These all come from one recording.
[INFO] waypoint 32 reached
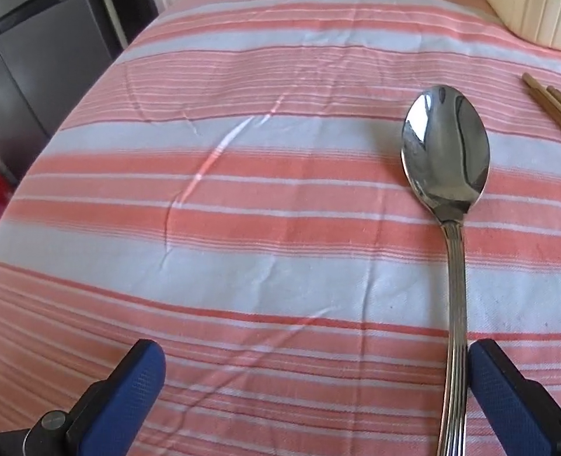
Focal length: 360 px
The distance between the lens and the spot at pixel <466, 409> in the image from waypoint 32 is 90 mm.
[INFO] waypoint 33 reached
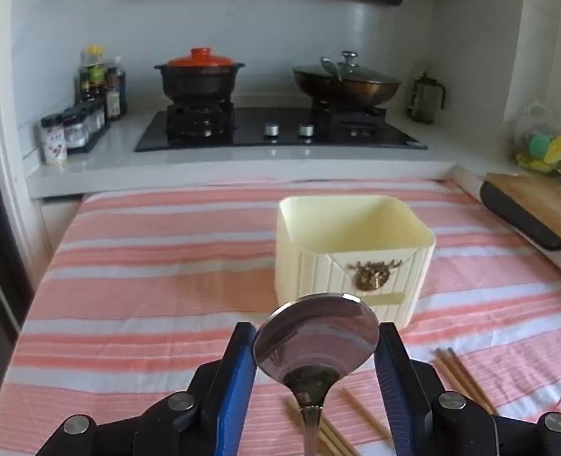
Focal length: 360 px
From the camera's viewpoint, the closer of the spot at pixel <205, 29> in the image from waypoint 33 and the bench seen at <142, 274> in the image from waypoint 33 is the bench seen at <142, 274> in the image from waypoint 33.
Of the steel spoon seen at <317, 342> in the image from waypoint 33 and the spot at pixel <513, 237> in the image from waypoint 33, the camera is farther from the spot at pixel <513, 237> in the image from waypoint 33.
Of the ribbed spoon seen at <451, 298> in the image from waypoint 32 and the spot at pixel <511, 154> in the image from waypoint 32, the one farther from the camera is the spot at pixel <511, 154> in the image from waypoint 32.
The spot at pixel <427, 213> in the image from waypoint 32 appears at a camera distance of 135 mm.
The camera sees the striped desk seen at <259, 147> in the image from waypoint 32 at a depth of 170 mm.
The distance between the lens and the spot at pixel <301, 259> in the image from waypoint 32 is 131 mm.
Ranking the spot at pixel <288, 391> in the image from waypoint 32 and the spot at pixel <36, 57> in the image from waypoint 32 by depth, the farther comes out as the spot at pixel <36, 57> in the image from waypoint 32.
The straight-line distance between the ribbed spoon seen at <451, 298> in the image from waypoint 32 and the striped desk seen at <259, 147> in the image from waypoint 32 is 110 mm.
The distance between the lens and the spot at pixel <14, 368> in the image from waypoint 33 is 311 mm.
